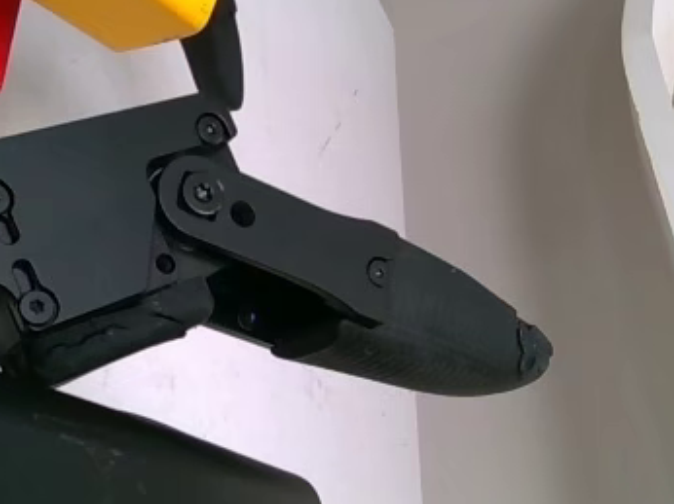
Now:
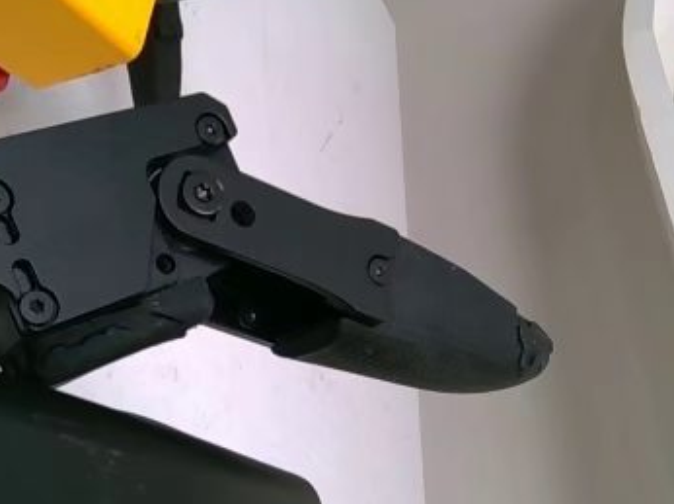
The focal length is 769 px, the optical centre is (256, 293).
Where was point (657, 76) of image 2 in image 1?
[656, 80]
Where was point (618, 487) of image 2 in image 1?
[616, 493]
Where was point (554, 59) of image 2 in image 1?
[552, 63]
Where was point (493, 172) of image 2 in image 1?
[492, 176]
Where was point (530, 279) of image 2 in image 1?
[528, 283]
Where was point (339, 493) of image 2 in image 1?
[337, 500]
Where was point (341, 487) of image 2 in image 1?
[339, 494]
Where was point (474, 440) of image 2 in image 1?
[471, 445]
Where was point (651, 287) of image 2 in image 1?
[650, 291]
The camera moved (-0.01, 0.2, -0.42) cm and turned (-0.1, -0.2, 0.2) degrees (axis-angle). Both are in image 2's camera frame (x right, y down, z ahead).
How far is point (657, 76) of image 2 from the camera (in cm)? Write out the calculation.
Same point in image 1: (656, 80)
Lens distortion: small
With the camera's turn undone = (656, 80) rotated by (0.1, 0.2, -0.2) degrees = (659, 77)
Shift in x = 659 − 657 = 2 px, too small to triangulate
Depth by eye ≈ 72.4 cm
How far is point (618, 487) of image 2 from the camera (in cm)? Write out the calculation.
Same point in image 1: (616, 493)
Lens distortion: small
With the camera's turn undone = (616, 493) rotated by (0.1, 0.2, -0.2) degrees = (620, 491)
Shift in y = 491 − 487 = 4 px, too small to triangulate
Depth by eye ≈ 75.1 cm
